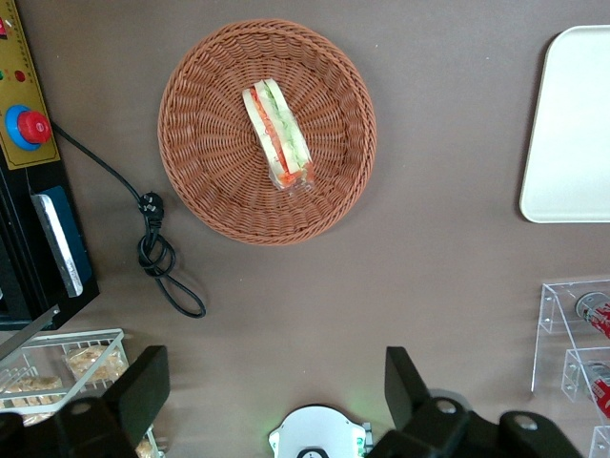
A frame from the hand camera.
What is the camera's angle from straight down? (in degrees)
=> 19
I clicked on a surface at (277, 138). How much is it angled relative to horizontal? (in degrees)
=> 40
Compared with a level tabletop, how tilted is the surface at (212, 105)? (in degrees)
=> 2
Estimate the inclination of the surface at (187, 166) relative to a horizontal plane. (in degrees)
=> 57
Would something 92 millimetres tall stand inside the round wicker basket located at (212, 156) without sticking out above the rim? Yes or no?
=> No
